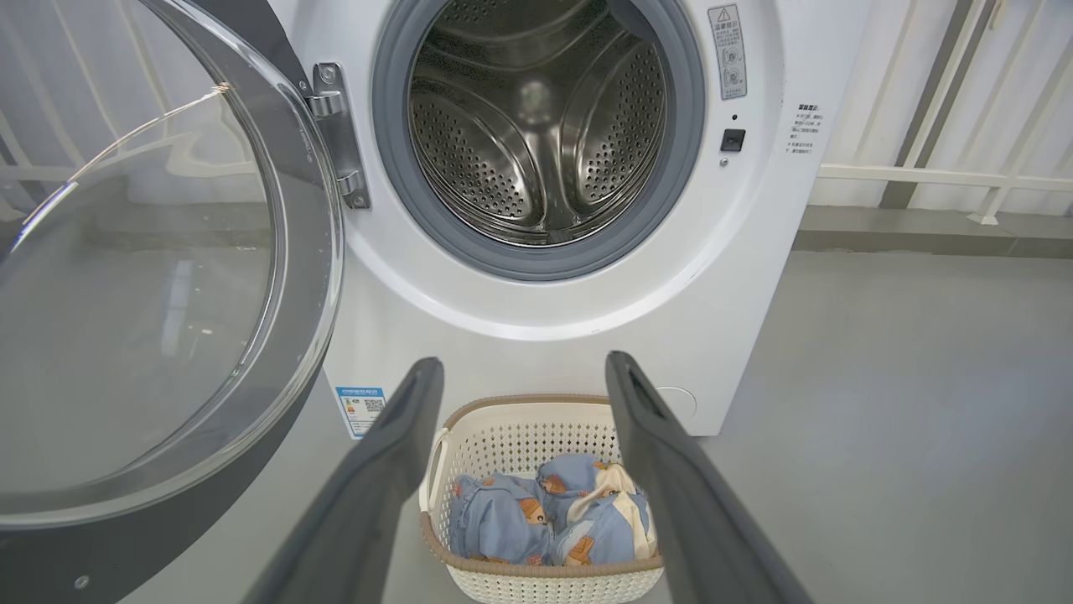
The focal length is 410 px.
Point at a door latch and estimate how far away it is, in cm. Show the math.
Pixel: (329, 103)
Opposite edges: (318, 64), (352, 208)
Size in pixels = √((352 - 318)² + (208 - 64)²) = 148 px
Real size ≈ 13.6 cm
Depth = focal length · real size / size in pixels = 410 · 13.6 / 148 = 37.7 cm
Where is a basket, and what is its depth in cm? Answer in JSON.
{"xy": [505, 433], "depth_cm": 56.2}
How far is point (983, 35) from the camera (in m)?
1.097
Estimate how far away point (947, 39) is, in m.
1.107
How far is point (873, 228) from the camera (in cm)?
129.5
